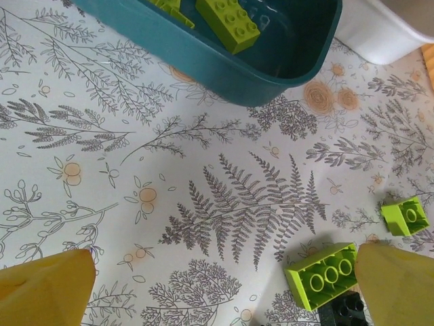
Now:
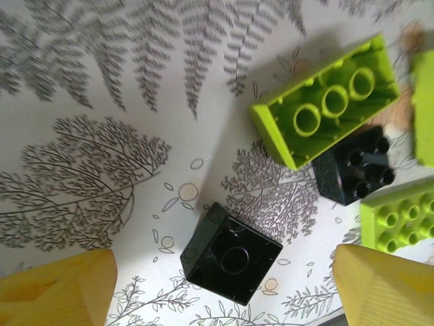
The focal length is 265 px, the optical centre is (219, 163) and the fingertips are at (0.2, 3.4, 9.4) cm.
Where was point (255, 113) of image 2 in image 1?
[290, 274]
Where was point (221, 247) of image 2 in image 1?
out of view
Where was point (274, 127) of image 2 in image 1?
[300, 284]
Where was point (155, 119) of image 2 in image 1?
[236, 267]
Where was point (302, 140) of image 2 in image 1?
[314, 293]
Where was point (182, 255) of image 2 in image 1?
out of view
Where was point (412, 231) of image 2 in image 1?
out of view
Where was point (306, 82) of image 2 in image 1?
[317, 262]
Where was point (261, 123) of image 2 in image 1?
[292, 280]
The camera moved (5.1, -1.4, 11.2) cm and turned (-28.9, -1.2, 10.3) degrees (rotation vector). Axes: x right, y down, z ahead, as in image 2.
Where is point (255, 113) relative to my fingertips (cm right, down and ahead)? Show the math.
Same point in image 1: (290, 274)
Lens distortion: small
Without the rotation = (290, 274) rotated by (28.9, 1.2, -10.3) degrees = (297, 121)
Shift in x = 297 - 255 = 42 px
Pixels from centre = 297 - 219 = 78 px
Depth = (focal length * move right - pixels from centre * move ahead) / shift = (265 * 5.1 - 78 * 11.2) / 42 = (1351.5 - 873.6) / 42 = 477.9 / 42 = 11.4 cm
Right of the camera = (x - centre x) * depth / focal length = (255 - 219) * 11.4 / 265 = 1.5 cm
Down from the camera = (y - centre y) * depth / focal length = (113 - 163) * 11.4 / 265 = -2.2 cm
Offset = (right, down, depth) - fingertips = (1.5, -2.2, 11.4) - (0.2, 3.4, 9.4) = (1.3, -5.6, 2.0) cm
Between the fingers? no
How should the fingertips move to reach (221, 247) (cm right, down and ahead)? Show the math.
Same point in image 1: out of view, so can't triangulate
Estimated depth: about 10.8 cm
Right of the camera = (x - centre x) * depth / focal length = (221 - 219) * 10.8 / 265 = 0.1 cm
Down from the camera = (y - centre y) * depth / focal length = (247 - 163) * 10.8 / 265 = 3.4 cm
Offset = (right, down, depth) - fingertips = (0.1, 3.4, 10.8) - (0.2, 3.4, 9.4) = (-0.1, 0.0, 1.4) cm
Between the fingers? maybe
